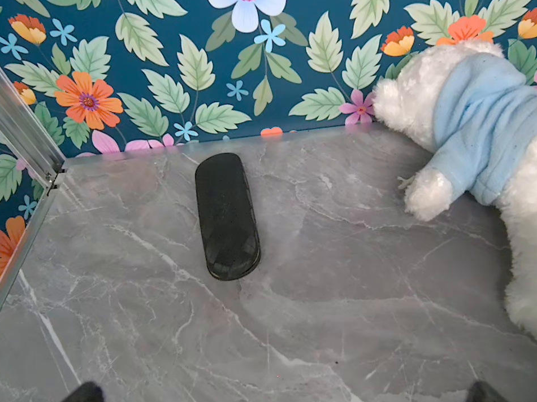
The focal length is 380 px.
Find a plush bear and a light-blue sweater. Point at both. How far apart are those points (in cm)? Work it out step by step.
Plush bear: pixel (509, 145), depth ≈ 33.5 cm
Light-blue sweater: pixel (490, 114), depth ≈ 35.1 cm
Difference in the image plane ≈ 2.9 cm
Depth difference = 35.1 - 33.5 = 1.6 cm
Straight-line distance = √(difference in the image plane² + depth difference²) = √(2.9² + 1.6²) = 3.3 cm
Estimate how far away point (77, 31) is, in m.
0.45
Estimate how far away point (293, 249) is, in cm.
41.3
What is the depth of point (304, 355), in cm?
34.1
